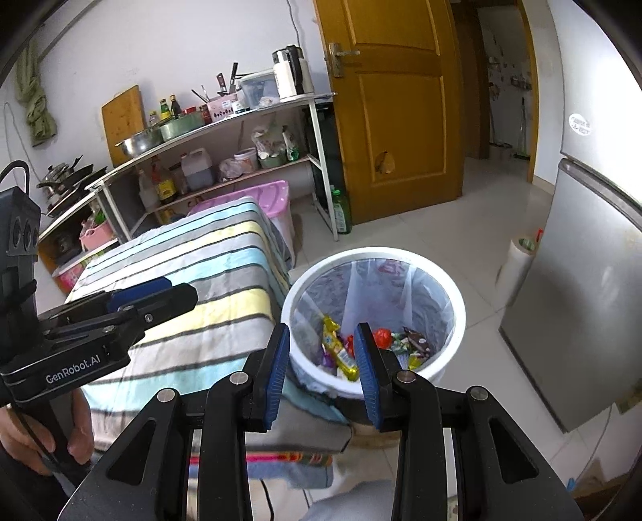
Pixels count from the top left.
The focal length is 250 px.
closer one? the spot at pixel (389,114) / the spot at pixel (376,451)
Answer:
spot at pixel (376,451)
closer one? the spot at pixel (240,330) / the spot at pixel (372,166)
Answer:
spot at pixel (240,330)
closer one? the spot at pixel (393,455) / the spot at pixel (324,85)
Answer:
spot at pixel (393,455)
I want to know how far the spot at pixel (285,342) is from the camera. I need it in inches. Digits only.
Answer:
4.3
